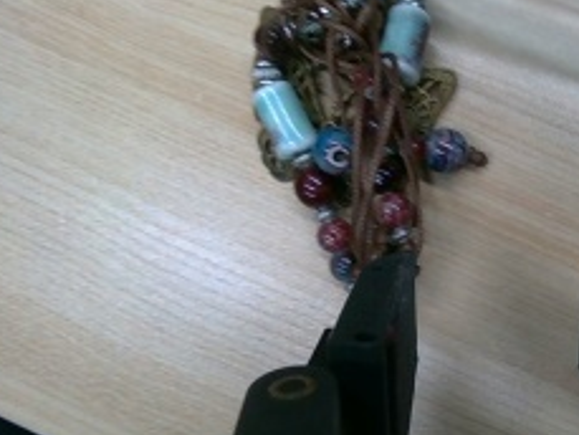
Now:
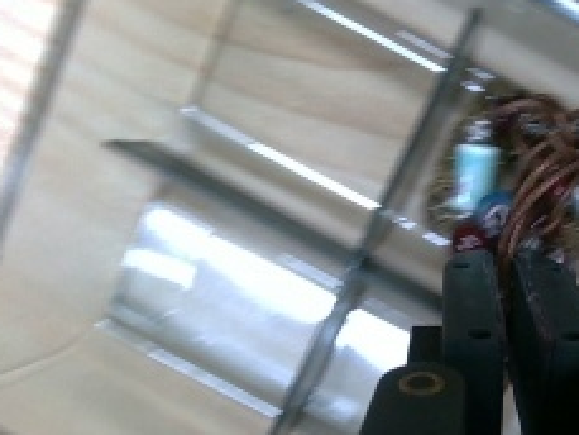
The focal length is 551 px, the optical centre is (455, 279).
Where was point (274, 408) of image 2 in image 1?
out of view
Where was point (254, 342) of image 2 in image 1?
out of view
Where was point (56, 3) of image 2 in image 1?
out of view
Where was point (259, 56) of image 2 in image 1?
out of view
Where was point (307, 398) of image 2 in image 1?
out of view
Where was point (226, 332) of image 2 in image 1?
out of view
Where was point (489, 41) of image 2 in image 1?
out of view
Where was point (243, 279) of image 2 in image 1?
out of view
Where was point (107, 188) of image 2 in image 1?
out of view
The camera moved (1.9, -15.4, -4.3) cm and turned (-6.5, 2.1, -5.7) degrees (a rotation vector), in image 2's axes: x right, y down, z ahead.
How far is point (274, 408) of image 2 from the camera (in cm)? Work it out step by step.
In image 1: out of view, so can't triangulate
Estimated depth ≈ 15.2 cm
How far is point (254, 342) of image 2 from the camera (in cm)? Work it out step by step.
In image 1: out of view, so can't triangulate
Estimated depth ≈ 14.9 cm
